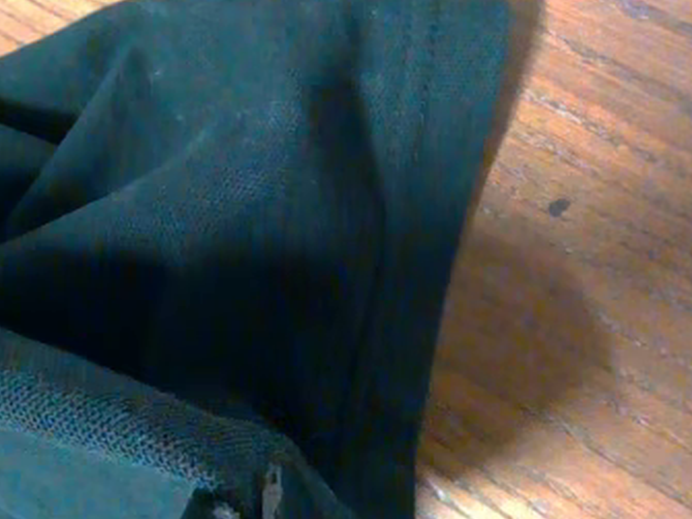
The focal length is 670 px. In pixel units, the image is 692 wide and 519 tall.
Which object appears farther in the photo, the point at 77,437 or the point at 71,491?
the point at 71,491

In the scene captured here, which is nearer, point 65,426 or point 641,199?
point 65,426

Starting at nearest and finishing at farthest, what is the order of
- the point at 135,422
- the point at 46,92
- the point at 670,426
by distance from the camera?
the point at 135,422 < the point at 670,426 < the point at 46,92

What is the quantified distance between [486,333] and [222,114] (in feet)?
0.251

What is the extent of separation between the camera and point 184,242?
0.150 meters

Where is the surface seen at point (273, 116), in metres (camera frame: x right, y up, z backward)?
(-0.016, 0.032, -0.149)

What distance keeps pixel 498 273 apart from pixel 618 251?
0.023 metres

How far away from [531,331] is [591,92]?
5.0cm

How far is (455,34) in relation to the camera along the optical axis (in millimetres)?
147

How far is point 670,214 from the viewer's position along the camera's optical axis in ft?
0.466

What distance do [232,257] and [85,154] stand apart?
47 mm

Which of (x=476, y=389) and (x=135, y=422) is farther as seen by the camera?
(x=476, y=389)

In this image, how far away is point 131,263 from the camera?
15.2 centimetres

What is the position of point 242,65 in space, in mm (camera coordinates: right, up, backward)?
(-24, 45, -153)

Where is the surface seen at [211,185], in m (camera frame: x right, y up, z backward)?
(-0.031, 0.017, -0.150)

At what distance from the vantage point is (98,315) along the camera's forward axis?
155 mm

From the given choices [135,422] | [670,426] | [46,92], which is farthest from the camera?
[46,92]

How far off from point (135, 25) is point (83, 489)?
0.111m

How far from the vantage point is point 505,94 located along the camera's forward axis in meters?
0.147

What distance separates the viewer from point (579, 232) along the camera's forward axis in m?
0.145

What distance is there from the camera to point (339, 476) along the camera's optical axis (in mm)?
150

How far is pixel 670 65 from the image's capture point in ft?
0.465
